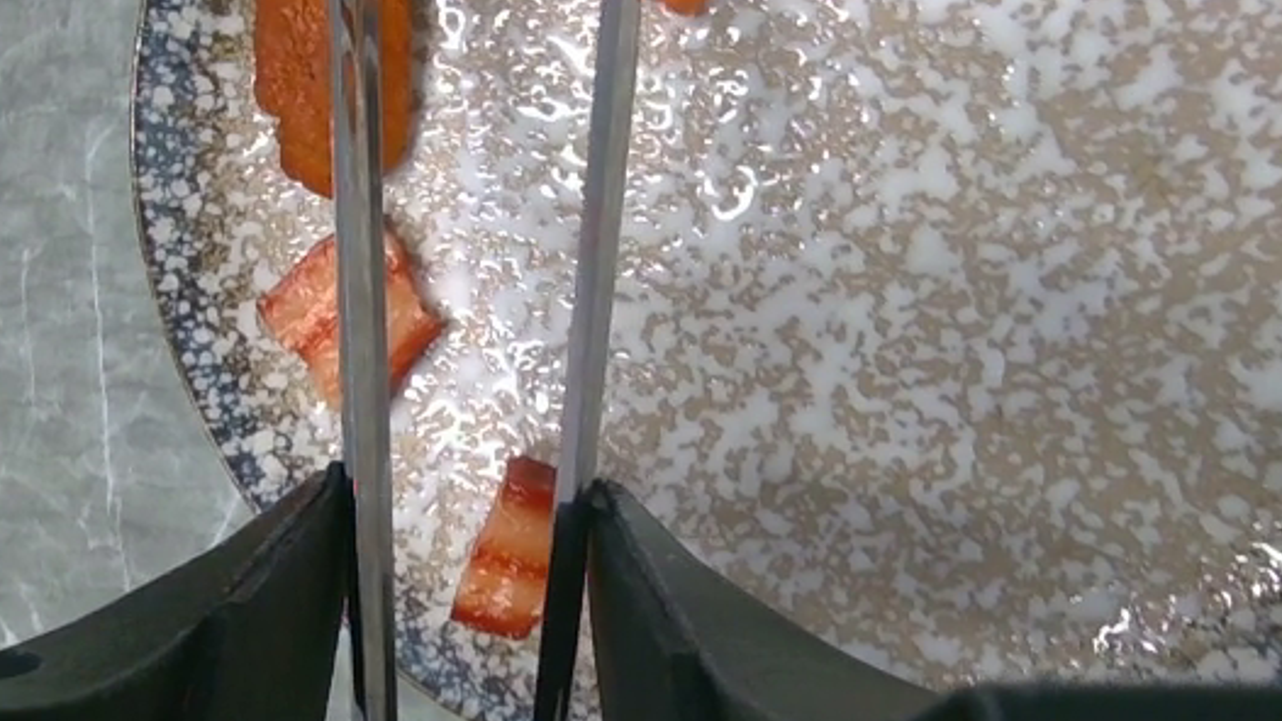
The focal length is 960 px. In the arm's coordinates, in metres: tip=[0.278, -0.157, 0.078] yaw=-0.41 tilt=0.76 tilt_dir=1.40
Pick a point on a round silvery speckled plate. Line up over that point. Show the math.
Round silvery speckled plate: at (951, 383)
Going straight down, the gripper lands at: (544, 423)
Gap right in the picture ≈ 0.081 m
Gap up in the picture ≈ 0.014 m
Picture right, in the arm's axes = (cos(yaw), sin(yaw)) = (cos(-0.41), sin(-0.41)) = (0.917, -0.399)
Picture up, in the arm's axes = (-sin(yaw), cos(yaw)) = (0.399, 0.917)
Move = gap right * picture right + gap up * picture up = 0.081 * (0.917, -0.399) + 0.014 * (0.399, 0.917) = (0.080, -0.019) m
Target = tip + move = (0.278, -0.157) + (0.080, -0.019) = (0.358, -0.176) m
Length of the move = sqrt(0.080^2 + (-0.019)^2) = 0.082 m
Lined up already (within 0.02 m)? 0.082 >= 0.02, so no
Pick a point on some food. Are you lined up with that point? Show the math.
Food: at (500, 590)
Going straight down, the gripper lands at: (544, 423)
Gap right in the picture ≈ -0.005 m
Gap up in the picture ≈ -0.031 m
Picture right, in the arm's axes = (cos(yaw), sin(yaw)) = (cos(-0.41), sin(-0.41)) = (0.917, -0.399)
Picture up, in the arm's axes = (-sin(yaw), cos(yaw)) = (0.399, 0.917)
Move = gap right * picture right + gap up * picture up = -0.005 * (0.917, -0.399) + (-0.031) * (0.399, 0.917) = (-0.017, -0.026) m
Target = tip + move = (0.278, -0.157) + (-0.017, -0.026) = (0.261, -0.183) m
Length of the move = sqrt((-0.017)^2 + (-0.026)^2) = 0.031 m
Lined up (within 0.02 m)? 0.031 >= 0.02, so no
